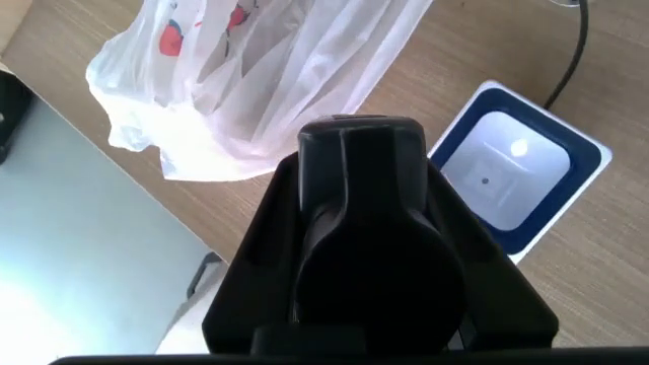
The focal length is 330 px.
Let me know the depth of the surface at <253, 164>. Give it in millimeters. -> 277mm
What distance separates the bag at <254, 70> from the camera (millimeters)? -> 341mm
What is the distance between the bag at <254, 70> and the surface at <173, 298>, measured point to point (millimeters)? -> 1134mm
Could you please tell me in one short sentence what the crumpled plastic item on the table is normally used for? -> It is normally used for carrying shopping or other items.
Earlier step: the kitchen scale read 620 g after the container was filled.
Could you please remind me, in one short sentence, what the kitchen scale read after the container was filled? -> The kitchen scale read 620 g.
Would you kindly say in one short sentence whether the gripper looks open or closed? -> The gripper appears to be closed.
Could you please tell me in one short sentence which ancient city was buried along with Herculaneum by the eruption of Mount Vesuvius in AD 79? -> The city was Pompeii.
Which sits closer to the camera, the spot at <514, 166> or the surface at <151, 338>, in this frame? -> the spot at <514, 166>
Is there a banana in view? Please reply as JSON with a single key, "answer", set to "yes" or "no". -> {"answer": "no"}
